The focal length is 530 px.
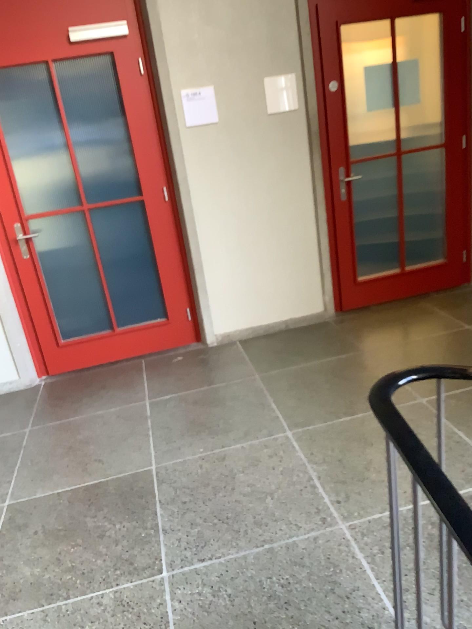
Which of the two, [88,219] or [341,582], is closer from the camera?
[341,582]

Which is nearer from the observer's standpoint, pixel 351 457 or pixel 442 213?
pixel 351 457

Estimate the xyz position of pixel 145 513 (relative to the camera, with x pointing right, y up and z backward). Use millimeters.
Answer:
(-389, -852, -2244)

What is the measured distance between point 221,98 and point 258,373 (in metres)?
1.76

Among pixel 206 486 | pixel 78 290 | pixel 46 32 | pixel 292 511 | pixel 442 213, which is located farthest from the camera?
pixel 442 213

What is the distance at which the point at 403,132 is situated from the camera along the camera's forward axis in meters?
3.76

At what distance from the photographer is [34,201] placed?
11.1 feet

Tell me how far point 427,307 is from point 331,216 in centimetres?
102

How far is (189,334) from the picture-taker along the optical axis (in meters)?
3.88

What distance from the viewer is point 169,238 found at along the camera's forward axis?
3.65 meters

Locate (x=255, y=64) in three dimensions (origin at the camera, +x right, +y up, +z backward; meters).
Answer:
(0.12, 1.57, -3.35)

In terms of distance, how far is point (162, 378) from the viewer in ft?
11.3

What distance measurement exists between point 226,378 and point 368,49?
239 centimetres

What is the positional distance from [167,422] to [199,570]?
107 centimetres

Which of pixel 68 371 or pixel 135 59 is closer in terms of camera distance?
pixel 135 59

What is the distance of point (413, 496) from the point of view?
4.05 feet

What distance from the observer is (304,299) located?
155 inches

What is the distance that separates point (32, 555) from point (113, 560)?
0.36m

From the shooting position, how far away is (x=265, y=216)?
367cm

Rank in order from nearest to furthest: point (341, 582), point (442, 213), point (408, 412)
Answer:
point (341, 582)
point (408, 412)
point (442, 213)

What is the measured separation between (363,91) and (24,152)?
2.28 meters

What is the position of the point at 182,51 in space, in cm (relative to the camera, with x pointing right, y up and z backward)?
(-33, 159, -322)

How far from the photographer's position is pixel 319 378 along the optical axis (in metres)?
3.15
